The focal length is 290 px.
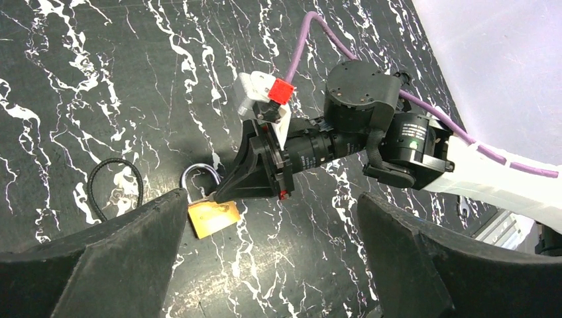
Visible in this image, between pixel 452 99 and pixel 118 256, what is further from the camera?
pixel 452 99

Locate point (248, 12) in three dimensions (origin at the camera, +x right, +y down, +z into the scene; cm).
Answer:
(-5.1, -27.5, 52.7)

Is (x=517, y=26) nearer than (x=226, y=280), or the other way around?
(x=226, y=280)

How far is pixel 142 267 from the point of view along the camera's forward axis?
100mm

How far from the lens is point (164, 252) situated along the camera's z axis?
0.394 ft

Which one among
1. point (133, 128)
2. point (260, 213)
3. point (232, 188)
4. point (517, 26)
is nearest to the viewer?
point (232, 188)

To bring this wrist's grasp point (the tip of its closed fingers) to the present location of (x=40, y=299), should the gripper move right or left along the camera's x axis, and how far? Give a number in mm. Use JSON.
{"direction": "left", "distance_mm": 46}

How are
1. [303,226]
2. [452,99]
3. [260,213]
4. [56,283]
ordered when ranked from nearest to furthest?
[56,283], [260,213], [303,226], [452,99]

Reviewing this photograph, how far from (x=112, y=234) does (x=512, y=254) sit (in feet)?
0.350

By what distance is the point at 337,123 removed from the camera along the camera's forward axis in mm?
295

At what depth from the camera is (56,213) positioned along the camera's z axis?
331mm

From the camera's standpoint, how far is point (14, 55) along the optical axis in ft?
1.131

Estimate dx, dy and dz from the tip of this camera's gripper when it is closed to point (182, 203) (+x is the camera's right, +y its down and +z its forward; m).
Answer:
(-0.044, 0.003, -0.006)

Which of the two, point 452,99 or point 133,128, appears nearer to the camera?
point 133,128

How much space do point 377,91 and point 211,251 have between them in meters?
0.301

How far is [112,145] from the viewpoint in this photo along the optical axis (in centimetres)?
37.4

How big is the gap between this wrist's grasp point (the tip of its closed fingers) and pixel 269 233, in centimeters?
31.7

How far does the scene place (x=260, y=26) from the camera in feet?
1.751

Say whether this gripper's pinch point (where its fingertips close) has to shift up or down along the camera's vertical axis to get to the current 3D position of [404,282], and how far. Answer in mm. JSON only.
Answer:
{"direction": "down", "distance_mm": 23}

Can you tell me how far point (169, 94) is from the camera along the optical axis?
1.394 ft

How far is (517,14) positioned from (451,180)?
2.123ft

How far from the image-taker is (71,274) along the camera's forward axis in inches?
2.56

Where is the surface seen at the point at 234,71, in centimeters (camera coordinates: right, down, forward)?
(-7.0, -15.3, 48.5)

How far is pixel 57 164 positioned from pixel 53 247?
13.28 inches

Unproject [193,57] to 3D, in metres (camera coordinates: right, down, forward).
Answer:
(-0.131, -0.167, 0.456)

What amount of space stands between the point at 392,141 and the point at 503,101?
2.118 feet

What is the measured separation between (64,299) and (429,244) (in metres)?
0.093
